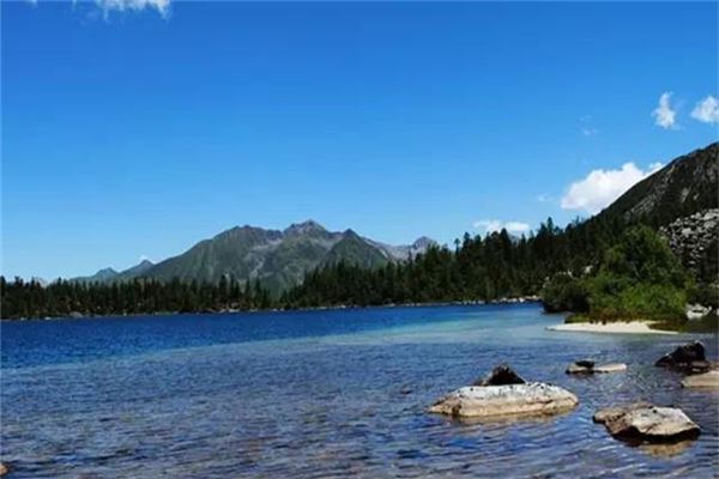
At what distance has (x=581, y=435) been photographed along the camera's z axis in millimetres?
25438

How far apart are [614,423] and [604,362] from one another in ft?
80.6

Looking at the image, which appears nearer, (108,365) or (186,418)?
(186,418)

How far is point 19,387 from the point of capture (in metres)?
55.2

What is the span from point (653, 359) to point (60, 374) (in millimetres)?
45285

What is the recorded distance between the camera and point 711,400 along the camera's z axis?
1235 inches

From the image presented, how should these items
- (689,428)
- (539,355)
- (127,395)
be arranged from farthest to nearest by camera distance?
1. (539,355)
2. (127,395)
3. (689,428)

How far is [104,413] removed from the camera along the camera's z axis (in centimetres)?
3750

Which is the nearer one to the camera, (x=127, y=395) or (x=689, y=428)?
(x=689, y=428)

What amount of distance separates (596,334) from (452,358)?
24654mm

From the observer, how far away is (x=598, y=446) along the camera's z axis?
23625 mm

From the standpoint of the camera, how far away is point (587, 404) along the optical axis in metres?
32.1

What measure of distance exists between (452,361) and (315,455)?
3336cm

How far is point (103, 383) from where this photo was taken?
175 feet

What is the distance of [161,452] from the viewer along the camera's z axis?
26.5m

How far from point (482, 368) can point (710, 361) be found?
43.1ft

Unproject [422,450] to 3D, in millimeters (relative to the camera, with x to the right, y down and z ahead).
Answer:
(1911, 6424, 24328)

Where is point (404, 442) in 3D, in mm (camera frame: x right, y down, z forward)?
(1449, 6550, 25828)

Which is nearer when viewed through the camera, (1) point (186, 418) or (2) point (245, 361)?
(1) point (186, 418)

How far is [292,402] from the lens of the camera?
124 feet

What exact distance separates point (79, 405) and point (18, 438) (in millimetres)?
10431

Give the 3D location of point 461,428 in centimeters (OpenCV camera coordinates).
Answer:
(356, 656, 2783)

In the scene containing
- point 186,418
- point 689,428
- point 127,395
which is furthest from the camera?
point 127,395
